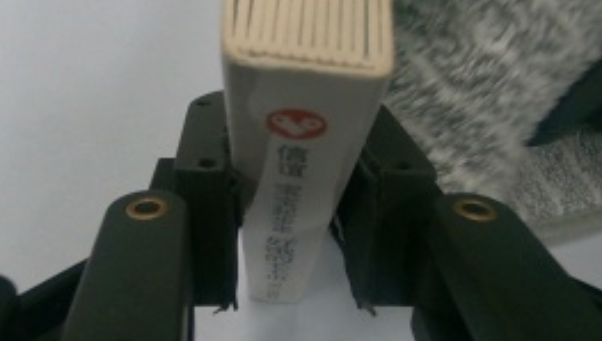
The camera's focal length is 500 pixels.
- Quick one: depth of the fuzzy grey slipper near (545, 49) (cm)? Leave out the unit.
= 10.8
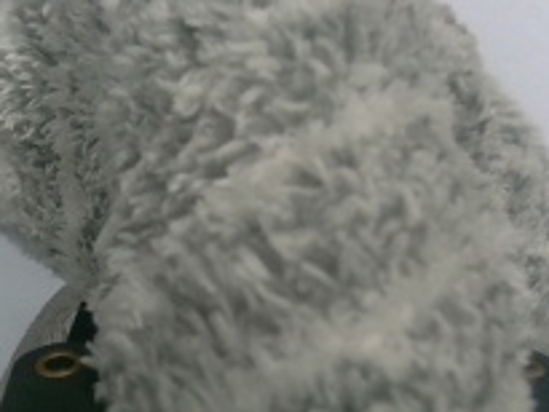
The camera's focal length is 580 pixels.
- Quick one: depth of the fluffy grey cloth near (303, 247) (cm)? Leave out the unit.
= 6.2
